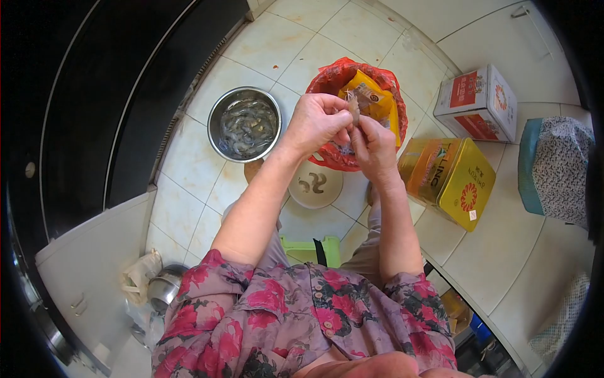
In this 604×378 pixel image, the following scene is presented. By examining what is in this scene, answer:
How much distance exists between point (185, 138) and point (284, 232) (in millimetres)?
610

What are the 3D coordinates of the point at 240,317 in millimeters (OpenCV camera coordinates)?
(-78, 147, 193)

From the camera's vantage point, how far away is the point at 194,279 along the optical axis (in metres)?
0.211

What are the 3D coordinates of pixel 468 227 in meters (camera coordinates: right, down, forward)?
(0.549, 0.103, 0.473)

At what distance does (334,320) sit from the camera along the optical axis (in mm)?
233

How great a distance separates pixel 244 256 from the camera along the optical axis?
0.929 feet

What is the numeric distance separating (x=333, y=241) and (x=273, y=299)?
59.6cm

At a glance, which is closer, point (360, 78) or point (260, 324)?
point (260, 324)

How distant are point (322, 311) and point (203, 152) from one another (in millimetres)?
756

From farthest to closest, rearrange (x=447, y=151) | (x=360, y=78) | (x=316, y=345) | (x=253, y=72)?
1. (x=253, y=72)
2. (x=447, y=151)
3. (x=360, y=78)
4. (x=316, y=345)

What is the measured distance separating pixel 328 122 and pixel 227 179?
639mm

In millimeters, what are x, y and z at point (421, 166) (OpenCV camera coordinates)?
(410, -104, 585)

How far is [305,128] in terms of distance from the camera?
0.235 meters

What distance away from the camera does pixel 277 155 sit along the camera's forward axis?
24.9 centimetres

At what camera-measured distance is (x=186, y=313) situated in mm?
180

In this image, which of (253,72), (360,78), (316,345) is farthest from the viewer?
(253,72)

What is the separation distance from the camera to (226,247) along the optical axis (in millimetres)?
271

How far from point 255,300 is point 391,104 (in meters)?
0.501

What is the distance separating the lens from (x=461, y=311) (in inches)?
31.63

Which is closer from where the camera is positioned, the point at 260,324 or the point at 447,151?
the point at 260,324

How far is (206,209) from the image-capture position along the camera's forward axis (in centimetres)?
80.0

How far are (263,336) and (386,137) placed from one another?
31.1cm
